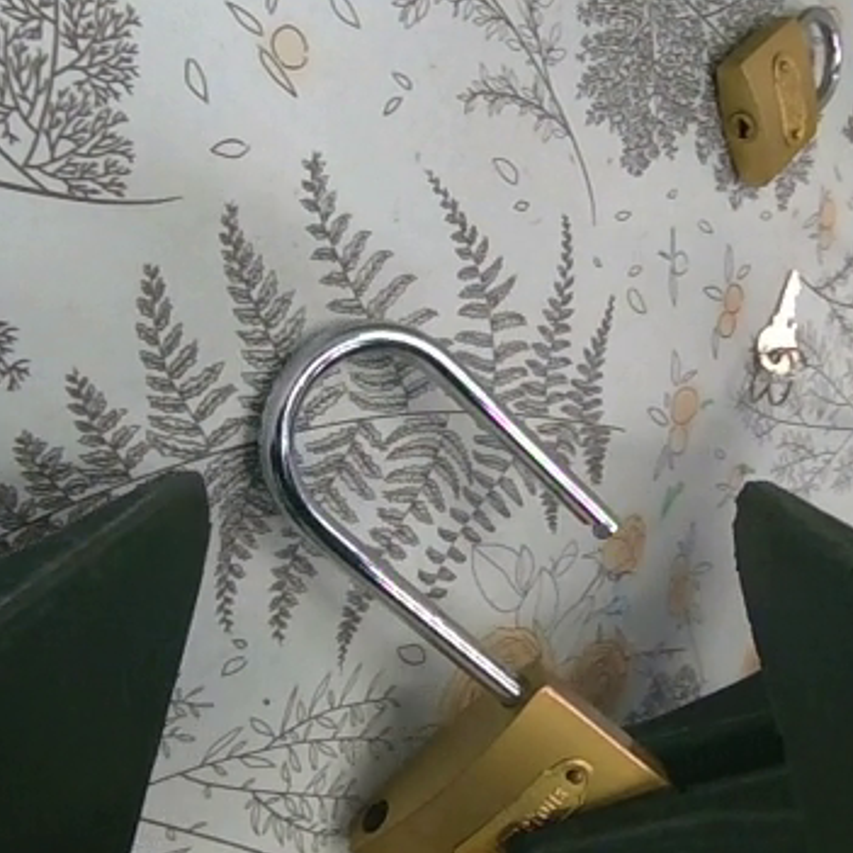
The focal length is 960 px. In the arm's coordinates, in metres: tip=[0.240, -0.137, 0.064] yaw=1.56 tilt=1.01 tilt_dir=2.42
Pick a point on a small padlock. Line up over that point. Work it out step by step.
Small padlock: at (774, 98)
Spot straight below the gripper: (303, 452)
Error right in the picture ≈ 0.146 m
Error up in the picture ≈ 0.076 m
Picture right, in the arm's axes = (cos(yaw), sin(yaw)) = (cos(1.56), sin(1.56)) = (0.011, 1.000)
Picture up, in the arm's axes = (-sin(yaw), cos(yaw)) = (-1.000, 0.011)
Move = error right × picture right + error up × picture up = 0.146 × (0.011, 1.000) + 0.076 × (-1.000, 0.011) = (-0.074, 0.147) m
Target = tip + move = (0.240, -0.137) + (-0.074, 0.147) = (0.166, 0.010) m
Length of the move = √((-0.074)² + 0.147²) = 0.165 m
Lined up to begin with (within 0.02 m)? 0.165 ≥ 0.02, so no
